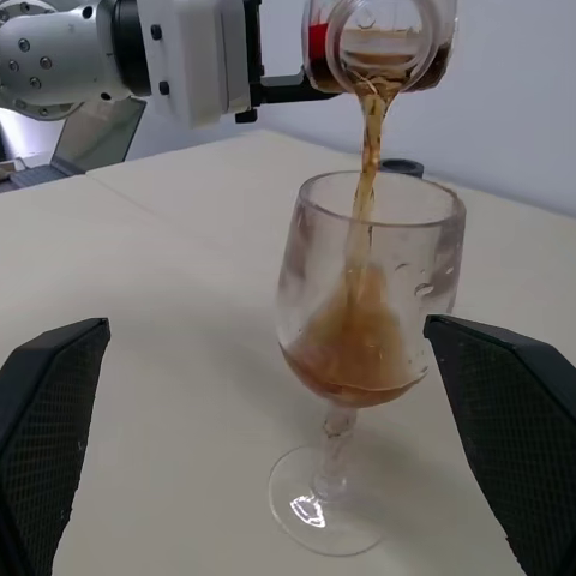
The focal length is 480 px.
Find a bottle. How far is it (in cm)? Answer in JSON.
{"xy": [351, 30], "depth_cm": 16.7}
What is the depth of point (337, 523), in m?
0.25
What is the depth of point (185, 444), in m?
0.29
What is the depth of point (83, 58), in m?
0.23
